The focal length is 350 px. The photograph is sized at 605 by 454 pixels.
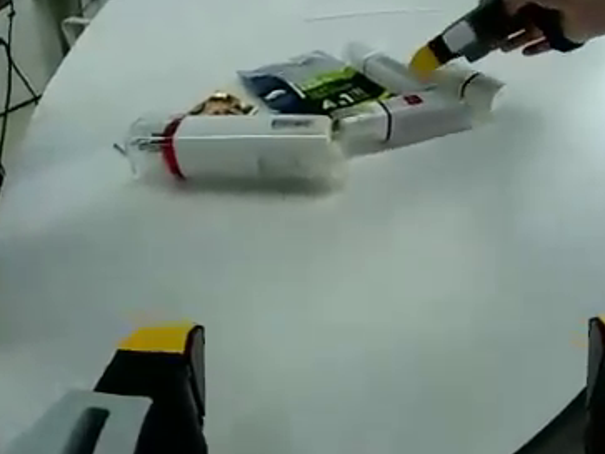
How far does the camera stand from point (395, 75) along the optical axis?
31.5cm

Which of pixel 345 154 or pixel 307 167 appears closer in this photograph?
pixel 307 167

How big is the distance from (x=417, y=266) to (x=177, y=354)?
0.526ft

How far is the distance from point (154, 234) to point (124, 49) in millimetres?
421

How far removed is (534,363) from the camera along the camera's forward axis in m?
0.159

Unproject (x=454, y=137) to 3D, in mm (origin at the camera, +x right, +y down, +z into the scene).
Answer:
(136, -80, 290)

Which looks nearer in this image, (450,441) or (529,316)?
(450,441)

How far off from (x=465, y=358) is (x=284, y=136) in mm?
183

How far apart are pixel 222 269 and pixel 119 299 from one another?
0.254ft

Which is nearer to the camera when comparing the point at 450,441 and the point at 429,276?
the point at 450,441

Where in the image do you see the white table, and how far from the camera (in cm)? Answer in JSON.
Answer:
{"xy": [409, 264], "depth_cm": 21.3}

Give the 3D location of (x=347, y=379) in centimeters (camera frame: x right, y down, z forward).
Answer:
(1.9, 8.1, 17.3)

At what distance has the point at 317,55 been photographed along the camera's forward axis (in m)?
0.395

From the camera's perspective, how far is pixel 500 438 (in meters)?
0.138

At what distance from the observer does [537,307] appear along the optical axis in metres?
0.180

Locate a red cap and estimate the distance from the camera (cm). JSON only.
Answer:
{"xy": [170, 147], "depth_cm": 25.2}

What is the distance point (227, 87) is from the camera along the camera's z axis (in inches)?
14.40

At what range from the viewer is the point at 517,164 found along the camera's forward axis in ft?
0.859

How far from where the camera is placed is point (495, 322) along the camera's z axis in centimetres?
18.0
